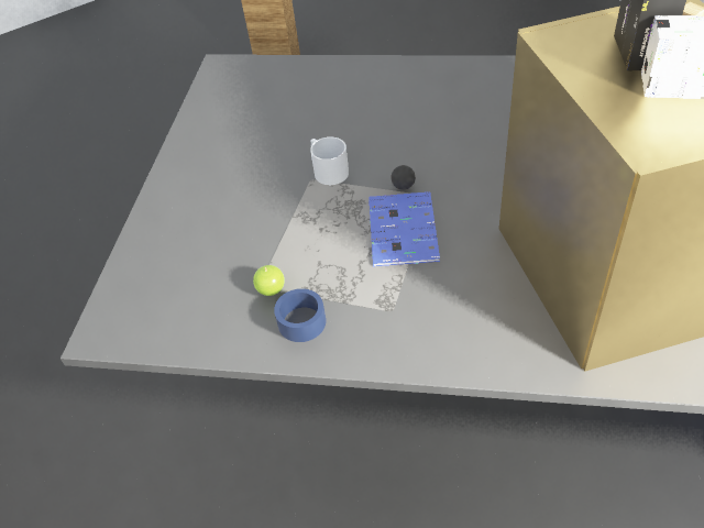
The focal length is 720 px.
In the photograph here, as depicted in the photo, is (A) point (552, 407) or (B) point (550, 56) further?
(A) point (552, 407)

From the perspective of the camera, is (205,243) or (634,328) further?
(205,243)

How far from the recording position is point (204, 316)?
1.477m

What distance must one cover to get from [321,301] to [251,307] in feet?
0.535

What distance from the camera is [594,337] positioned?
1.235 m

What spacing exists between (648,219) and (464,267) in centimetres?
51.1

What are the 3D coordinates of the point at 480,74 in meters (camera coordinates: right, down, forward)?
(0.347, -0.514, 1.952)

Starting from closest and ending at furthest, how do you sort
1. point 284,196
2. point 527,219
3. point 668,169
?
1. point 668,169
2. point 527,219
3. point 284,196

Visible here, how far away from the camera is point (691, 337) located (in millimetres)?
1330

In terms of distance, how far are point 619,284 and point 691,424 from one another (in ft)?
3.739

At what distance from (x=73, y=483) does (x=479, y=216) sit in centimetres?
140.5

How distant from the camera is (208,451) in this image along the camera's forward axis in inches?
83.41

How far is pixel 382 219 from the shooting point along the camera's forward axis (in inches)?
63.11

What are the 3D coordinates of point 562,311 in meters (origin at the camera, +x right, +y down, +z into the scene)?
(0.390, 0.089, 1.336)

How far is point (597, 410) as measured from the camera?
6.888ft

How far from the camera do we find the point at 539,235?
1351 millimetres

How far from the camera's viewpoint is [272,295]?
1.481m

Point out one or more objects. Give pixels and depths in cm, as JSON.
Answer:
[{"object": "mug", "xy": [330, 167], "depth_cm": 166.6}, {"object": "book", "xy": [403, 229], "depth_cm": 157.8}, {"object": "ball", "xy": [403, 177], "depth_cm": 163.2}]
